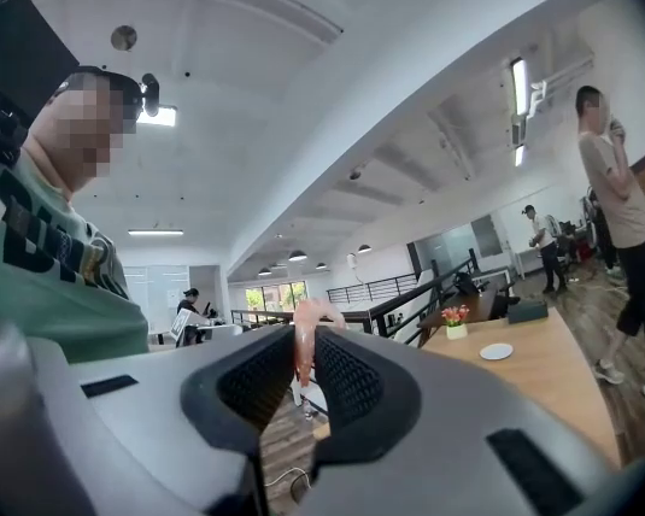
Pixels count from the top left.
Comparing the point at <456, 125> with the point at <239, 99>, the nearer to the camera is the point at <239, 99>.
The z-distance from the camera to the point at <183, 241> is 13.9 feet.
Given the point at <381, 197> and the point at <263, 211>, the farther one from the lens is the point at <381, 197>.
The photo places the point at <239, 101> at a depth of 5.7 feet.
The depth at the point at <358, 314> is 4.3 feet.
The 3D distance between the point at <263, 211> and the point at <239, 101> comes to 5.2 feet.
